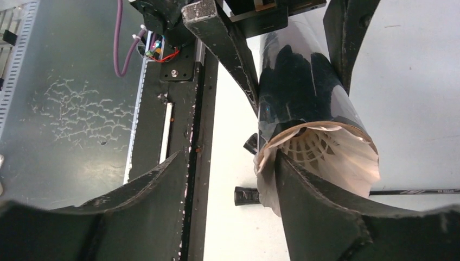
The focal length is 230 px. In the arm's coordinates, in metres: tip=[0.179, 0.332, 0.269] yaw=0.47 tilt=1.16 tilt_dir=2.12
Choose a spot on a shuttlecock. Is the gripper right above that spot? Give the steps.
Shuttlecock: pixel (311, 149)
Going straight down, the gripper lands at: (259, 180)
Offset right in the image ≈ 0.056 m
Offset up in the image ≈ 0.008 m
Image right, in the arm's axes = (cos(yaw), sin(yaw)) = (cos(0.47), sin(0.47)) = (0.892, 0.453)
Image up, in the arm's axes = (-sin(yaw), cos(yaw)) = (-0.453, 0.892)
Move = offset right × image right + offset up × image up = 0.056 × (0.892, 0.453) + 0.008 × (-0.453, 0.892) = (0.046, 0.033) m
Goal = tip + move = (0.179, 0.332) + (0.046, 0.033) = (0.225, 0.365) m
Length of the move = √(0.046² + 0.033²) = 0.057 m
Lined up (within 0.02 m)? 0.057 ≥ 0.02, so no
